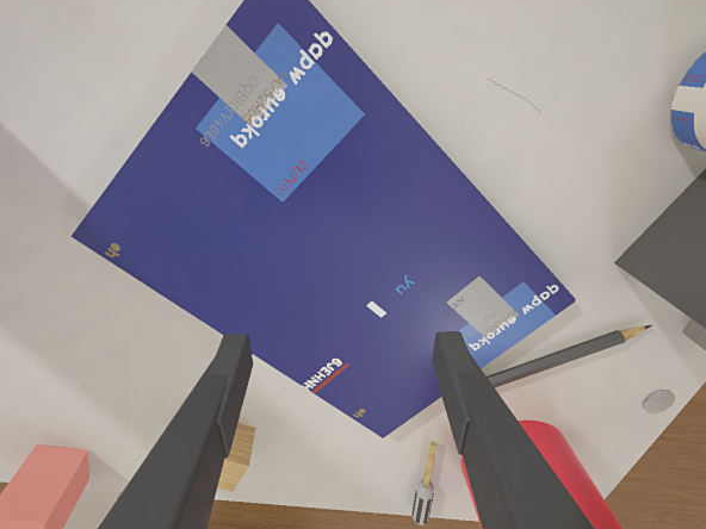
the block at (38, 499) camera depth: 0.253 m.
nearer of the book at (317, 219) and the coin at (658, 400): The book.
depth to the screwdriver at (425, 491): 0.322 m.
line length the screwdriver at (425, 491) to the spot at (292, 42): 0.327 m.
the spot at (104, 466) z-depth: 0.299 m.
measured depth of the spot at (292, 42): 0.168 m.
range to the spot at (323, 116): 0.183 m.
